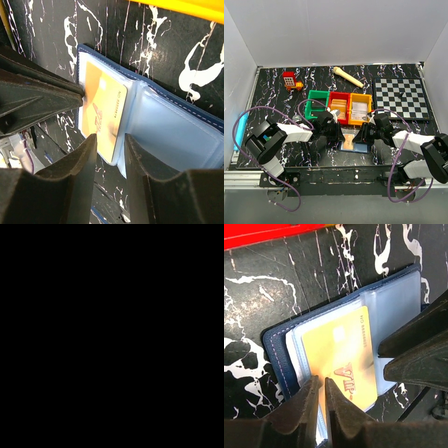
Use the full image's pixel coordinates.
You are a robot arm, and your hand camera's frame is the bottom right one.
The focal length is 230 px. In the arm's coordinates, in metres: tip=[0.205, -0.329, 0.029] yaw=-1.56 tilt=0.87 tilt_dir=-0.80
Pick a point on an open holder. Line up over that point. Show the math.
Open holder: at (273, 344)
Spot straight below the gripper: (320, 382)
Gap right in the picture ≈ -0.027 m
Gap up in the picture ≈ 0.028 m
Picture right, in the arm's axes = (cos(yaw), sin(yaw)) = (cos(-1.56), sin(-1.56)) = (0.011, -1.000)
Picture up, in the arm's axes = (-sin(yaw), cos(yaw)) = (1.000, 0.011)
Move = gap right × picture right + gap up × picture up = -0.027 × (0.011, -1.000) + 0.028 × (1.000, 0.011) = (0.028, 0.027) m
Goal = tip + move = (0.205, -0.329) + (0.028, 0.027) = (0.233, -0.302) m
Length of the move = √(0.028² + 0.027²) = 0.039 m
Lined up already (within 0.02 m)? 0.039 ≥ 0.02, so no
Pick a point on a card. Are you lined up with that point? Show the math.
Card: at (336, 353)
Spot straight below the gripper: (320, 382)
Gap right in the picture ≈ 0.016 m
Gap up in the picture ≈ 0.017 m
Picture right, in the arm's axes = (cos(yaw), sin(yaw)) = (cos(-1.56), sin(-1.56)) = (0.011, -1.000)
Picture up, in the arm's axes = (-sin(yaw), cos(yaw)) = (1.000, 0.011)
Move = gap right × picture right + gap up × picture up = 0.016 × (0.011, -1.000) + 0.017 × (1.000, 0.011) = (0.017, -0.016) m
Goal = tip + move = (0.205, -0.329) + (0.017, -0.016) = (0.222, -0.345) m
Length of the move = √(0.017² + (-0.016)²) = 0.023 m
Lined up (within 0.02 m)? 0.023 ≥ 0.02, so no
